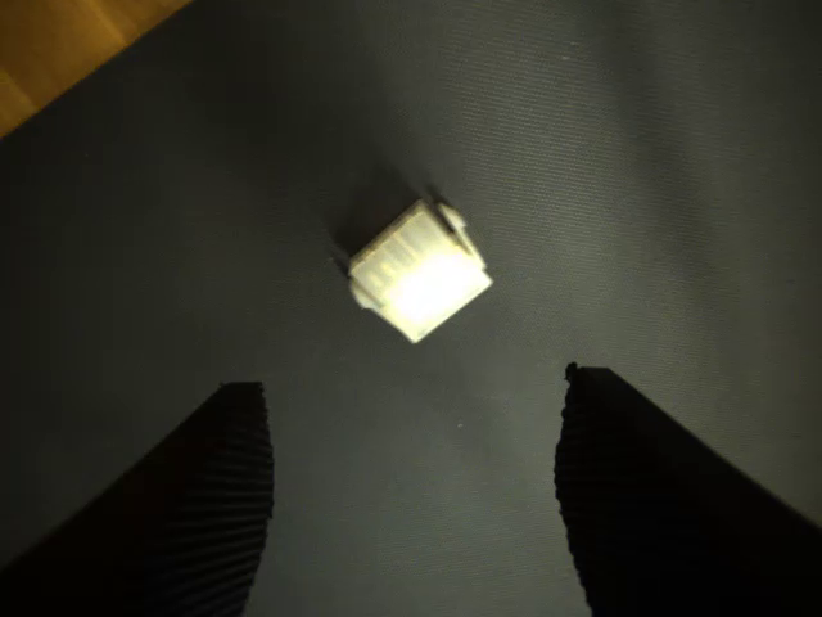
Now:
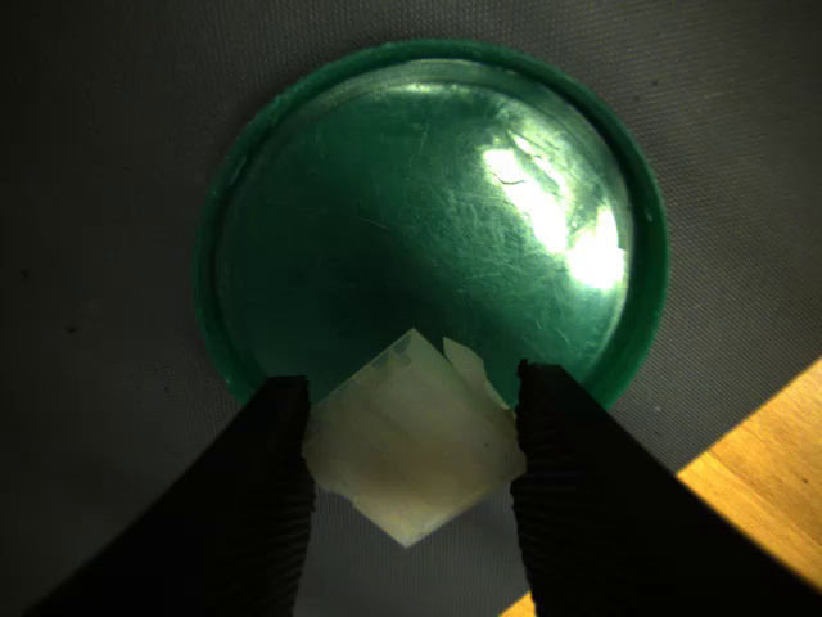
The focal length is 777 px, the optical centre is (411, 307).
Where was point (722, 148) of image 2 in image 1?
out of view
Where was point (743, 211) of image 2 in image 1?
out of view
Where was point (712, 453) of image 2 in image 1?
out of view
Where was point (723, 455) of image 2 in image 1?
out of view
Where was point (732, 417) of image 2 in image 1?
out of view
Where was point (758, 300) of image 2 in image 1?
out of view
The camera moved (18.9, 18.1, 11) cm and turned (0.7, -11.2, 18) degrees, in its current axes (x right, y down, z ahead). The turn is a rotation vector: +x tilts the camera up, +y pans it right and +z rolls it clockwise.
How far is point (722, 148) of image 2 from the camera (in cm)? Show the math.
In image 1: out of view, so can't triangulate
Depth ~ 15.3 cm
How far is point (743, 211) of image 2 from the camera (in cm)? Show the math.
In image 1: out of view, so can't triangulate
Depth ~ 15.9 cm
